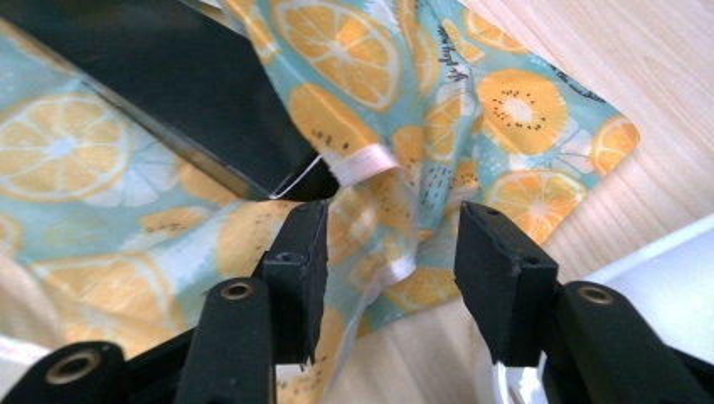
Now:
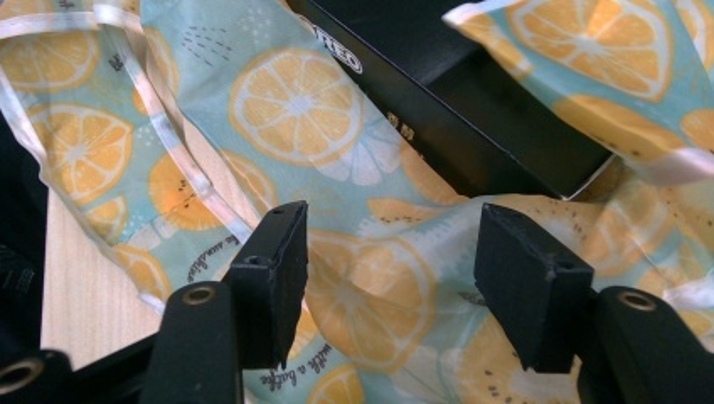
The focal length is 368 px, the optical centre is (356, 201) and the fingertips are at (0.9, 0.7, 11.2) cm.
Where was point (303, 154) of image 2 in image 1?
[67, 190]
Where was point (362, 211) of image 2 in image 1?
[131, 228]
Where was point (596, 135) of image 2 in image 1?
[317, 130]
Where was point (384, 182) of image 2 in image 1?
[161, 199]
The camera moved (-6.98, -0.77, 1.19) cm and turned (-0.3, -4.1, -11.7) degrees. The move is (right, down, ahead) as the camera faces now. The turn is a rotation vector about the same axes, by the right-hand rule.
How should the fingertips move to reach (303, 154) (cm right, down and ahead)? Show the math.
Match in image 1: (67, 190)
Lens distortion: small
Corrected for the turn = (67, 190) rotated by (0.3, 4.1, 11.7) degrees = (115, 136)
Disparity in x = 115 - 303 = -188 px
Pixels from centre = 115 - 356 = -241 px
Depth = (focal length · move right - pixels from centre · move ahead) / disparity = (368 · (-6.98) - (-241) · 1.19) / (-188) = (-2568.64 - (-286.79)) / (-188) = -2281.85 / (-188) = 12.1 cm
Right of the camera = (x - centre x) · depth / focal length = (303 - 356) · 12.1 / 368 = -1.7 cm
Down from the camera = (y - centre y) · depth / focal length = (154 - 201) · 12.1 / 368 = -1.5 cm
From the fingertips = (right, down, depth) - fingertips = (-1.7, -1.5, 12.1) - (0.9, 0.7, 11.2) = (-2.6, -2.2, 0.9) cm
Between the fingers? no
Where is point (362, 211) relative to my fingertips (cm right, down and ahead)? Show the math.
Match in image 1: (131, 228)
Lens distortion: small
Corrected for the turn = (131, 228) rotated by (0.3, 4.1, 11.7) degrees = (165, 183)
Disparity in x = 165 - 362 = -197 px
Pixels from centre = 165 - 356 = -191 px
Depth = (focal length · move right - pixels from centre · move ahead) / disparity = (368 · (-6.98) - (-191) · 1.19) / (-197) = (-2568.64 - (-227.29)) / (-197) = -2341.35 / (-197) = 11.9 cm
Right of the camera = (x - centre x) · depth / focal length = (362 - 356) · 11.9 / 368 = 0.2 cm
Down from the camera = (y - centre y) · depth / focal length = (211 - 201) · 11.9 / 368 = 0.3 cm
From the fingertips = (right, down, depth) - fingertips = (0.2, 0.3, 11.9) - (0.9, 0.7, 11.2) = (-0.7, -0.4, 0.7) cm
Between the fingers? maybe
